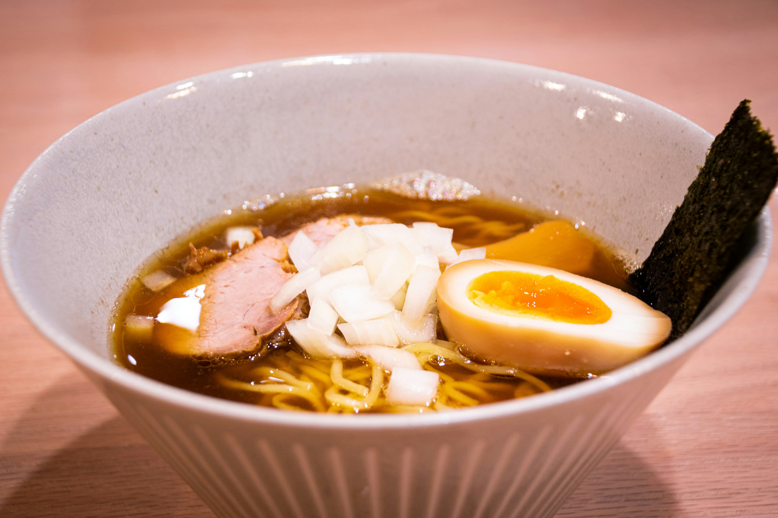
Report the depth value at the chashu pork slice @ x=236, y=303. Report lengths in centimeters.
20.7 cm
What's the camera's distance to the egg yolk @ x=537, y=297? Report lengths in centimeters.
18.0 cm
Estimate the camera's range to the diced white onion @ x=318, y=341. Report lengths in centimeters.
18.8 cm
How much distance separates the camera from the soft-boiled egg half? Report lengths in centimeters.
17.3 cm
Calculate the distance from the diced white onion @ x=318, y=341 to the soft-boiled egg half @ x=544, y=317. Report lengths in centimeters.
5.4 cm
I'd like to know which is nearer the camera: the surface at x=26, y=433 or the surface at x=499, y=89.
The surface at x=26, y=433
